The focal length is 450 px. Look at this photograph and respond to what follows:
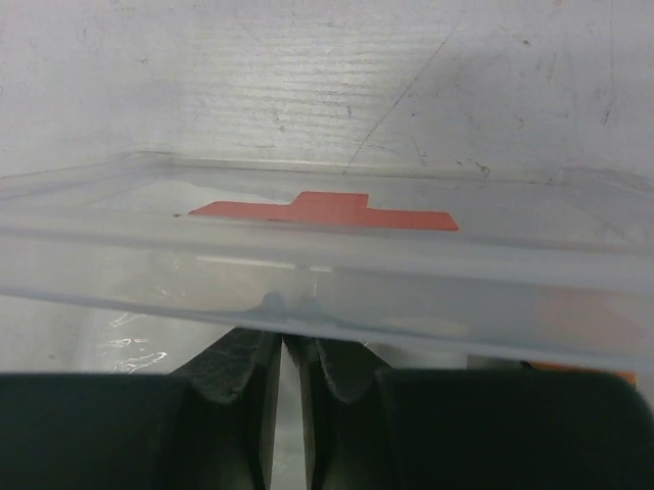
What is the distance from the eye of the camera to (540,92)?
0.141 meters

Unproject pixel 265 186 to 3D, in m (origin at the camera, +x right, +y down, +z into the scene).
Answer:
(-0.022, -0.021, 0.157)

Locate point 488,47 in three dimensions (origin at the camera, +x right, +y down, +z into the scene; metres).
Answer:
(0.050, -0.061, 0.140)

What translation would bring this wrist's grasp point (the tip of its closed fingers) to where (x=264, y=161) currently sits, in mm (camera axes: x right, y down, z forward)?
(-10, -49, 13)

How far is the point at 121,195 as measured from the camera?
0.162m

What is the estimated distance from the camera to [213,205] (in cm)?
15.0

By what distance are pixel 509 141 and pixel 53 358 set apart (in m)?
0.221

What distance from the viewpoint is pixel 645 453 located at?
3.2 cm

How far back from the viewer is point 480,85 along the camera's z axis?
0.471 feet

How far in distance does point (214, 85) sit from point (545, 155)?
0.377ft

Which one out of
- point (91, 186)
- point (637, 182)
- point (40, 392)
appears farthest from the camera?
point (91, 186)

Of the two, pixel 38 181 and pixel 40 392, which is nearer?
pixel 40 392

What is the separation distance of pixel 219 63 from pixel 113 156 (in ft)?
0.189

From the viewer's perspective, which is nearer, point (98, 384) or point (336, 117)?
point (98, 384)

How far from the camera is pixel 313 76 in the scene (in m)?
0.151

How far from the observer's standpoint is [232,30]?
0.151m

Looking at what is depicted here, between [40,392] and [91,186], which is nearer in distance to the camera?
[40,392]

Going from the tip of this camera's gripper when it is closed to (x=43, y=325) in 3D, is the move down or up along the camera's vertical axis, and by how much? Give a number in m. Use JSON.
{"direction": "down", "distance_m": 0.020}

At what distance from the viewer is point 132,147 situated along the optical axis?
0.169 metres

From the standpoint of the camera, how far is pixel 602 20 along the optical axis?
0.438 ft

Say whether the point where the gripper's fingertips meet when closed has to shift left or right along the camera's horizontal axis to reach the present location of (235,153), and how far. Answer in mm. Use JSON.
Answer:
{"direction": "left", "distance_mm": 21}

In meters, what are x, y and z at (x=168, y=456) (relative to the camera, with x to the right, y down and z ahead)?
(-0.014, 0.019, 0.038)

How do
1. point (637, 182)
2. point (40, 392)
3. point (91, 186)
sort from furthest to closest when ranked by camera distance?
point (91, 186) > point (637, 182) > point (40, 392)

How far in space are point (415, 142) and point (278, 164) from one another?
0.049 metres

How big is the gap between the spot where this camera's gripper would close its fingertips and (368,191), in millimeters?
46

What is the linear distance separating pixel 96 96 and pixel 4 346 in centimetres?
13.9

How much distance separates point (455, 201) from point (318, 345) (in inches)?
3.11
